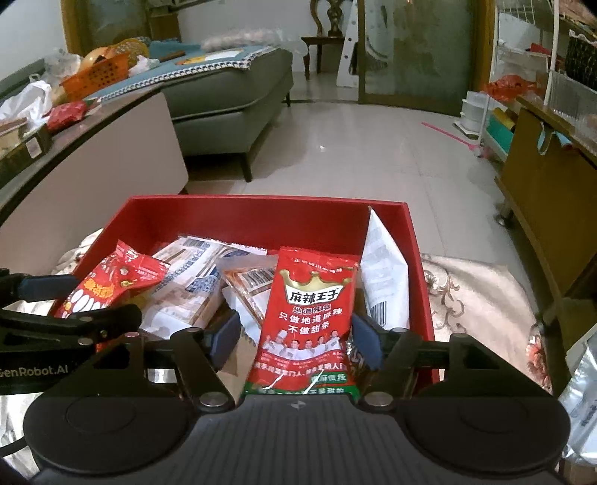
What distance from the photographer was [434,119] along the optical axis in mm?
1308

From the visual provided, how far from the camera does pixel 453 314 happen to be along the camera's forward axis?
224mm

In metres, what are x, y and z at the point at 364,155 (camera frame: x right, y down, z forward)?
(0.256, -0.380, 1.010)

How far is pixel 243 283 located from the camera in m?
0.185

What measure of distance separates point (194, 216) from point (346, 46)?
2067mm

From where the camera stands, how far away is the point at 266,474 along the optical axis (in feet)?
0.116

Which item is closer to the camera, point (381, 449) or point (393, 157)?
point (381, 449)

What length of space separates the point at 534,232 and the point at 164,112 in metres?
0.925

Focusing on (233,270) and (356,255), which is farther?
(356,255)

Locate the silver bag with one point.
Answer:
[582,403]

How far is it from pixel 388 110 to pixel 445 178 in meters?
0.770

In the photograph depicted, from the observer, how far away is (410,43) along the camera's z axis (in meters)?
1.186

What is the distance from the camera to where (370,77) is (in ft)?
4.683

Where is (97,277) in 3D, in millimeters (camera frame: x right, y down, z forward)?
(-154, 19, 173)

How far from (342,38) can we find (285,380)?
266.7 cm

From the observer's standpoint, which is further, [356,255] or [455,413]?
[356,255]

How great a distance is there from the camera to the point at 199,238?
28.1cm

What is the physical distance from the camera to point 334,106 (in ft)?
4.853

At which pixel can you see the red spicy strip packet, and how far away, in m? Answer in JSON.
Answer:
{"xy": [310, 321], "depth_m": 0.150}

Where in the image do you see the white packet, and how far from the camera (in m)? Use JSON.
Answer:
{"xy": [384, 276], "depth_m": 0.184}
